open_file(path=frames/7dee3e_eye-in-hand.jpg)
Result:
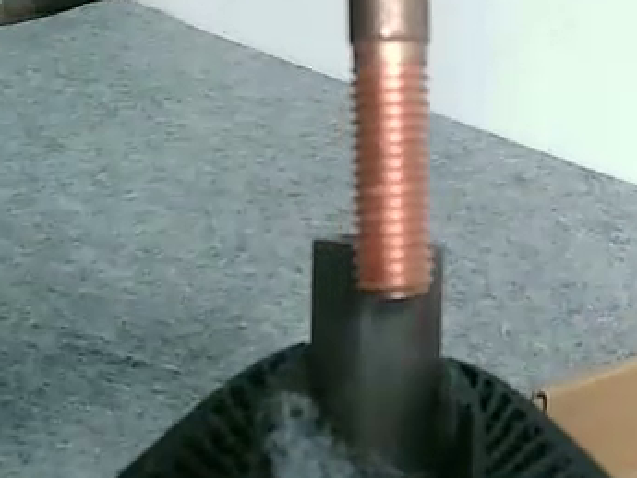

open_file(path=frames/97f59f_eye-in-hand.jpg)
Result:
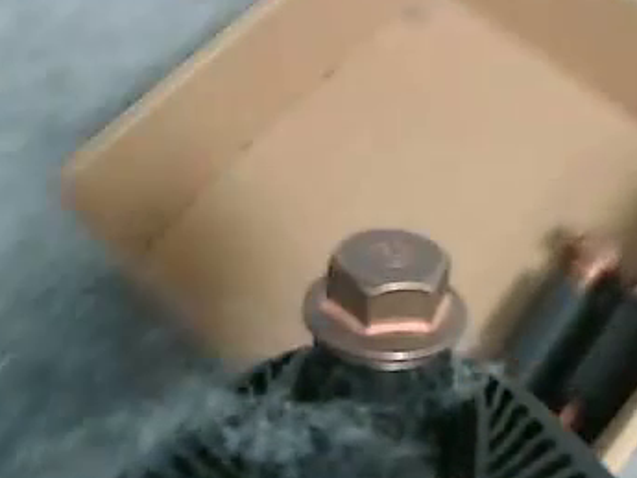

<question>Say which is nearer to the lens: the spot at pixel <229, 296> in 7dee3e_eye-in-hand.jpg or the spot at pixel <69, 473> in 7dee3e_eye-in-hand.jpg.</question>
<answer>the spot at pixel <69, 473> in 7dee3e_eye-in-hand.jpg</answer>
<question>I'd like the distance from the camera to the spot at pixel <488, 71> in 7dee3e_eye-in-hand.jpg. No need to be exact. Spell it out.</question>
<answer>twenty-one inches</answer>
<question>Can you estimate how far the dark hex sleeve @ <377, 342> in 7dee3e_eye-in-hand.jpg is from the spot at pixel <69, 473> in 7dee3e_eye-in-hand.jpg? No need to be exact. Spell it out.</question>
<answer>nine inches</answer>
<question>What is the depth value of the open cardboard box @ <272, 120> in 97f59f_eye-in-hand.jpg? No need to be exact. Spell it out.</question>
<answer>eleven inches</answer>
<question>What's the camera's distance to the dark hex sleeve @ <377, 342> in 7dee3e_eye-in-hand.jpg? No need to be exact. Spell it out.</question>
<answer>four inches</answer>
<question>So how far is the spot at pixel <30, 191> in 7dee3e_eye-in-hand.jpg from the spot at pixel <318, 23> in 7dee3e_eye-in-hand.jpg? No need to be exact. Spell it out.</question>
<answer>ten inches</answer>
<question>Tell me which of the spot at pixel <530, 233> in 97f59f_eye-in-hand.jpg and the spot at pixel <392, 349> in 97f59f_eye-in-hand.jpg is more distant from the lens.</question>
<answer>the spot at pixel <530, 233> in 97f59f_eye-in-hand.jpg</answer>
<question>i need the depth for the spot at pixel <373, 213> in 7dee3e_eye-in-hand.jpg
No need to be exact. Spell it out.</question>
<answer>four inches</answer>
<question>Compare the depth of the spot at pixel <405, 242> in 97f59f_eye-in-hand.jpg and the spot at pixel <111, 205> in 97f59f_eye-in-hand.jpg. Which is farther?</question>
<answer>the spot at pixel <111, 205> in 97f59f_eye-in-hand.jpg</answer>
